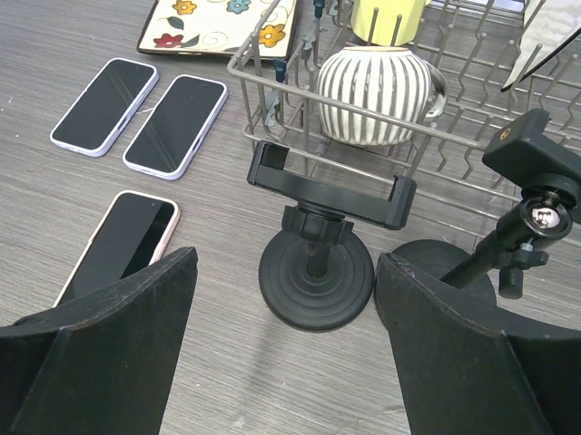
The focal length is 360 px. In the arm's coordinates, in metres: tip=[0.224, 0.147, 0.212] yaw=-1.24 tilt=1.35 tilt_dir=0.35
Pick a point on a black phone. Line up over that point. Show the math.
Black phone: at (130, 239)
Where the gripper would land: (297, 335)
Offset right in the image ≈ -0.171 m
Offset up in the image ≈ 0.090 m
Image right, in the arm's axes = (cos(yaw), sin(yaw)) = (cos(-1.24), sin(-1.24)) = (0.325, -0.946)
Image up, in the arm's axes = (-sin(yaw), cos(yaw)) = (0.946, 0.325)
Move = offset right × image right + offset up × image up = -0.171 × (0.325, -0.946) + 0.090 × (0.946, 0.325) = (0.030, 0.191) m
New position = tip + move = (0.224, 0.147) + (0.030, 0.191) = (0.254, 0.338) m
Distance to move = √(0.030² + 0.191²) = 0.193 m
Lined up before moving (within 0.02 m)? 0.193 ≥ 0.02, so no
